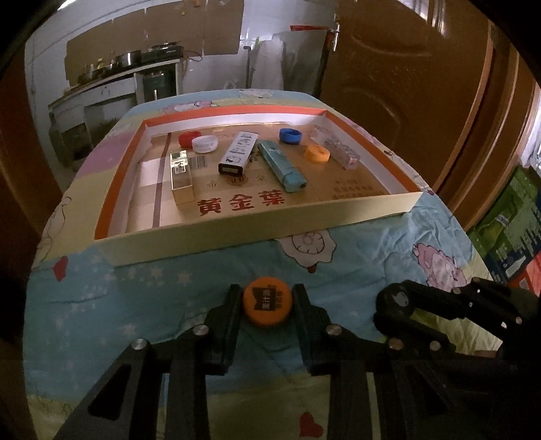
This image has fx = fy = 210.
Q: distance from camera to the surface at (177,293)?
(a) 12.1 cm
(b) 22.6 cm
A: a
Q: camera to the surface at (350,110) distance pls
(a) 43.4 cm
(b) 128.0 cm
(c) 219.9 cm
(d) 74.5 cm
A: d
Q: how far away is the surface at (340,145) from the camera in this shot
(a) 70.3 cm
(b) 23.2 cm
(c) 40.4 cm
A: b
Q: Distance of the surface at (384,99) from the lens?
(a) 53.5 cm
(b) 24.9 cm
(c) 11.6 cm
(d) 114.6 cm
A: a
Q: Estimate the distance between the camera and the surface at (257,251).
(a) 57.7 cm
(b) 14.8 cm
(c) 29.2 cm
(d) 7.5 cm
A: b
